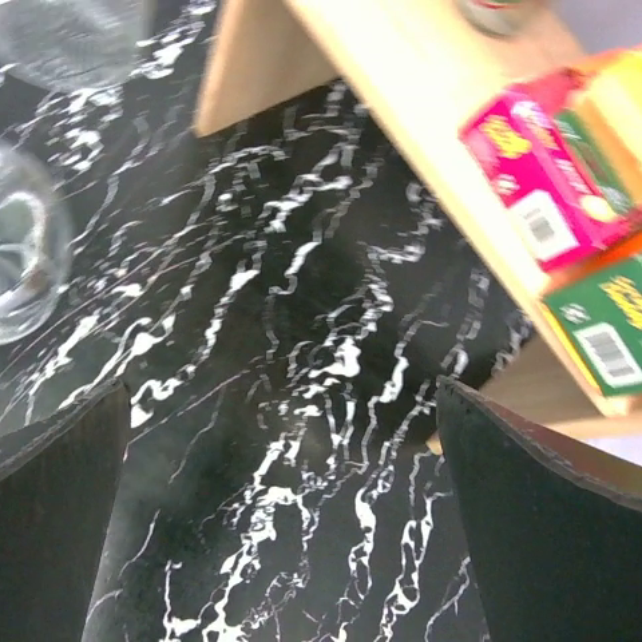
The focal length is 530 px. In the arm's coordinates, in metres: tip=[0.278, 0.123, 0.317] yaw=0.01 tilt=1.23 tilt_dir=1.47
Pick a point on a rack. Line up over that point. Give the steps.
Rack: pixel (417, 66)
Going straight down, the gripper lands at: (173, 473)
Offset right in the picture ~ 0.115 m
Offset up in the picture ~ 0.242 m
Picture right, in the arm's axes = (cos(yaw), sin(yaw)) = (cos(0.01), sin(0.01)) = (1.000, 0.010)
Picture up, in the arm's axes = (-sin(yaw), cos(yaw)) = (-0.010, 1.000)
Move = offset right * picture right + offset up * picture up = 0.115 * (1.000, 0.010) + 0.242 * (-0.010, 1.000) = (0.113, 0.243) m
Target = tip + move = (0.278, 0.123) + (0.113, 0.243) = (0.391, 0.366) m
Length of the move = sqrt(0.113**2 + 0.243**2) = 0.268 m
Lined up before the move (within 0.02 m)? 0.268 >= 0.02, so no
